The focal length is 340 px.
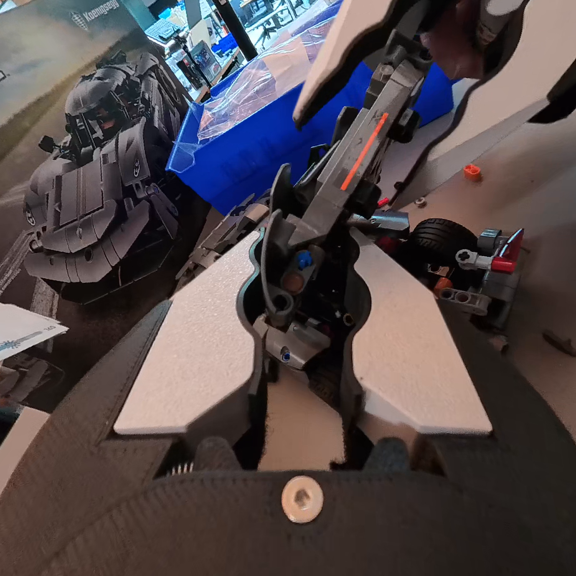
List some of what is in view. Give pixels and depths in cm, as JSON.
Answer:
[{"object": "grey lego assembly", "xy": [356, 164], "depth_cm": 10.0}]

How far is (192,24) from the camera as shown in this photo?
104.36 inches

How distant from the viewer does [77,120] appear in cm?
32.5

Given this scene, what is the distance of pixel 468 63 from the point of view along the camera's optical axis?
0.166 meters

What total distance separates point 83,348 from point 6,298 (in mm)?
70

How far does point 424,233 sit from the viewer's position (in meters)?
0.187

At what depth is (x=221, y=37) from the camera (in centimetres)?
299.3

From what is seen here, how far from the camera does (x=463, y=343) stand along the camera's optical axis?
0.078 metres

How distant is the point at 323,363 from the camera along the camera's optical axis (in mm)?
183

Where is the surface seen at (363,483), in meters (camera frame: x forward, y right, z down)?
(0.053, 0.012, 0.029)

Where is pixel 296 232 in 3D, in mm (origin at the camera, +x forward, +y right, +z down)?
(111, 4, -19)

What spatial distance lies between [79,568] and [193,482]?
15 millimetres

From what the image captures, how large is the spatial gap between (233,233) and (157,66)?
30.5 cm

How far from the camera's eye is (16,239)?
0.274 metres

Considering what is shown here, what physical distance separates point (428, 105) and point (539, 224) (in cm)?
17.1
